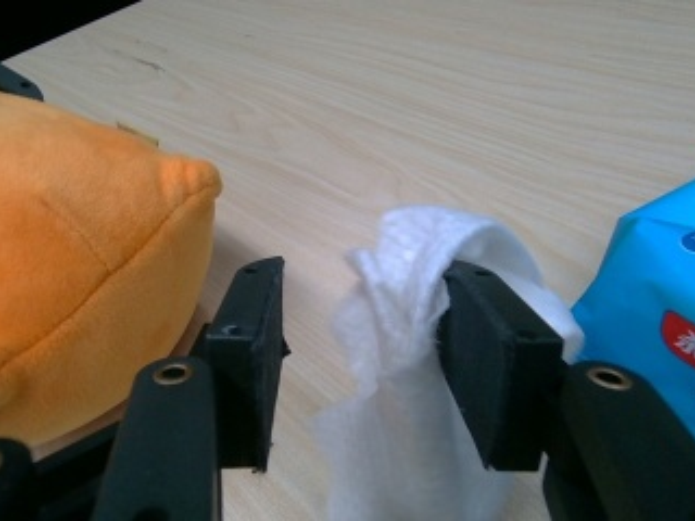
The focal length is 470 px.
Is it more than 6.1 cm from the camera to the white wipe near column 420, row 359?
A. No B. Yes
B.
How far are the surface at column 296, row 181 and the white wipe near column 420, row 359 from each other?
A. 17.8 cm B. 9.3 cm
A.
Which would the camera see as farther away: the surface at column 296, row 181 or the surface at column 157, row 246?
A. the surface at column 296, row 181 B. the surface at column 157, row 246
A.
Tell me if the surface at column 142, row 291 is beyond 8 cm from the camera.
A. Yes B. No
A.
